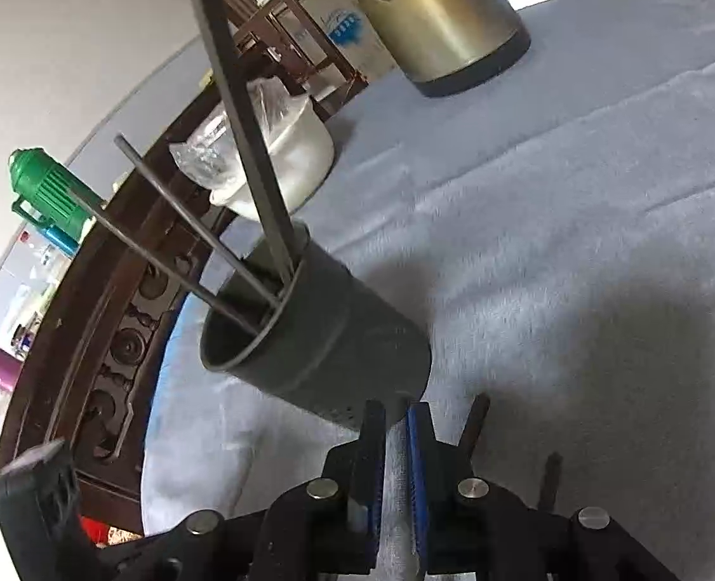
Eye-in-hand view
### Which of these is closer to the viewer: the point at (110, 132) or the point at (360, 36)?
[A] the point at (110, 132) [B] the point at (360, 36)
[A] the point at (110, 132)

### Which of these is closer to the viewer: the point at (291, 474) or the point at (94, 94)?
[A] the point at (94, 94) [B] the point at (291, 474)
[B] the point at (291, 474)

### Which of these is closer to the viewer: the point at (604, 449) or the point at (682, 487)?
[A] the point at (682, 487) [B] the point at (604, 449)
[A] the point at (682, 487)

### Please estimate how far the point at (682, 487) lies from the point at (604, 449).
[A] 8 cm [B] 4 cm
[B] 4 cm

### I want to know how far the point at (362, 518) is from the camera.
[A] 12 cm [B] 7 cm
[B] 7 cm

### How long would a straight line from the point at (94, 94) to the point at (110, 132) be?
[A] 23 cm [B] 41 cm
[A] 23 cm

